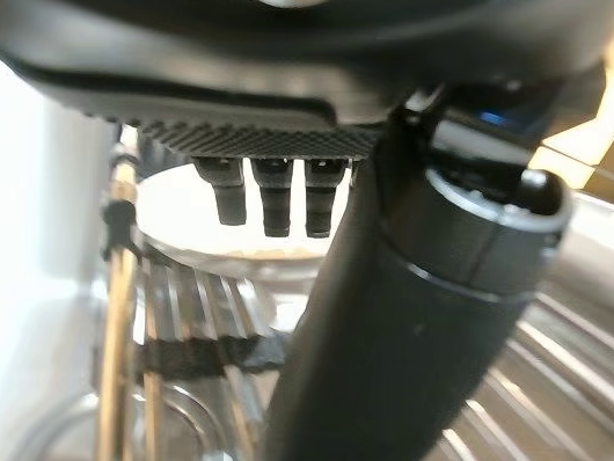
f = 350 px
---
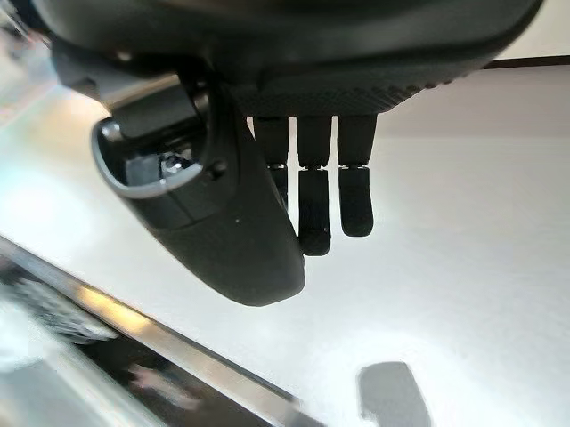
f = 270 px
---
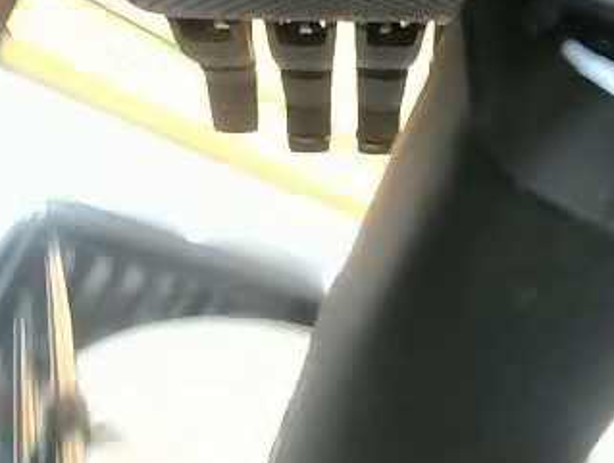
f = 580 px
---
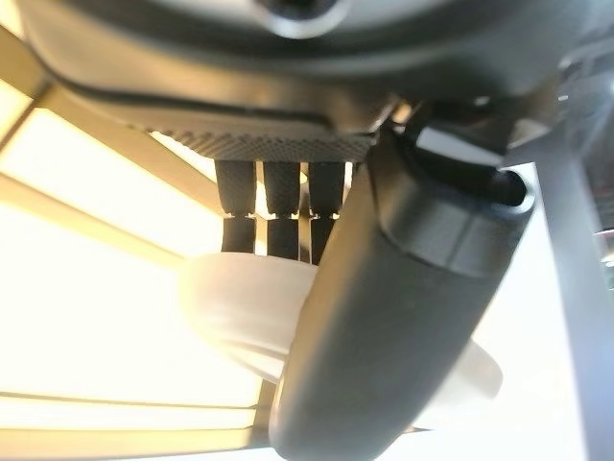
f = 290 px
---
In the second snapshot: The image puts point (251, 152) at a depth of 3 inches.
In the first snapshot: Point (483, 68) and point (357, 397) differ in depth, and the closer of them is point (483, 68).
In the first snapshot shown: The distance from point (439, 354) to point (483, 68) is 2 inches.
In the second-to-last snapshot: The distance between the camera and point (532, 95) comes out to 2 inches.
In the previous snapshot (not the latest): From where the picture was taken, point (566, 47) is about 2 inches away.
